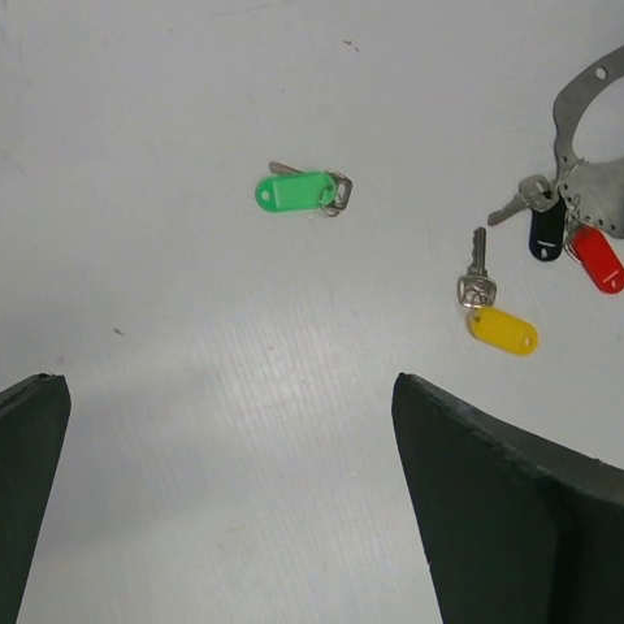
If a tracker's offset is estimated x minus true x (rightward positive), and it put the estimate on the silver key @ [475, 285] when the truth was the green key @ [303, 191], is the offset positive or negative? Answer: positive
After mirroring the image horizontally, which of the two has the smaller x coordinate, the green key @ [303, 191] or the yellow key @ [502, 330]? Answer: the yellow key
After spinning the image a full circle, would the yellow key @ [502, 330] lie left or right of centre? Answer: right
